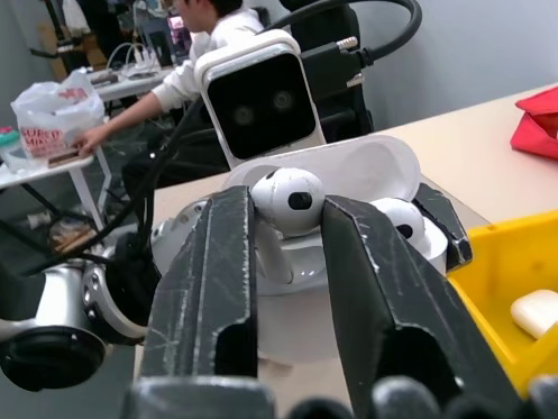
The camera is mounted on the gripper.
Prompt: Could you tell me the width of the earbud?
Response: 1.5 cm

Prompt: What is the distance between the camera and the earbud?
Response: 9.8 cm

